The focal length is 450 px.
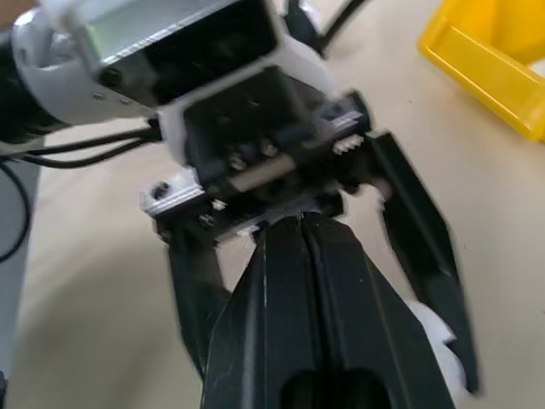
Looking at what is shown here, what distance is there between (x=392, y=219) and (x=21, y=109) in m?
0.18

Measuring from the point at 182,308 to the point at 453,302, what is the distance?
71 mm

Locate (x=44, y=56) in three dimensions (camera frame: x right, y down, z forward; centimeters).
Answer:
(-10.0, -6.5, 19.3)

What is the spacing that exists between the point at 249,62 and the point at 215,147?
0.95 inches

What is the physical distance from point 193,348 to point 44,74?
0.15 metres

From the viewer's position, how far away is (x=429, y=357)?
0.06 meters

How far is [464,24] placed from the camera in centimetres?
27.8

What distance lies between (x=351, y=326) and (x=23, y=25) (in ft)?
0.68

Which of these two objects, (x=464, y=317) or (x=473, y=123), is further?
(x=473, y=123)

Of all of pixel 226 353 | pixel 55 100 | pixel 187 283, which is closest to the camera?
pixel 226 353

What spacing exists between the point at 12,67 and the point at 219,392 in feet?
0.65

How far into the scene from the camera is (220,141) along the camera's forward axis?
12.1 cm

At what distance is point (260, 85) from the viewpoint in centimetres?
12.2

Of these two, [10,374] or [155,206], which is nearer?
[155,206]

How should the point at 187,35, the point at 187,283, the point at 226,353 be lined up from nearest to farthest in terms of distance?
the point at 226,353 → the point at 187,35 → the point at 187,283

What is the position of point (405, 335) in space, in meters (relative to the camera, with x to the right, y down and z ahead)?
(0.019, 0.019, 0.063)

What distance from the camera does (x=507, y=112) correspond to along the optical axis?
0.23 m

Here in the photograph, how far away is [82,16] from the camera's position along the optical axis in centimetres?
8.7

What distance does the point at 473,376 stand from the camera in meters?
0.10

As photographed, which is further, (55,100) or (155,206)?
(55,100)

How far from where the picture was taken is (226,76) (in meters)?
0.12

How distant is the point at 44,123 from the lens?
8.54 inches

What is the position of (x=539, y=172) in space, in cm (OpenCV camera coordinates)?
(13.8, -1.6, 22.5)
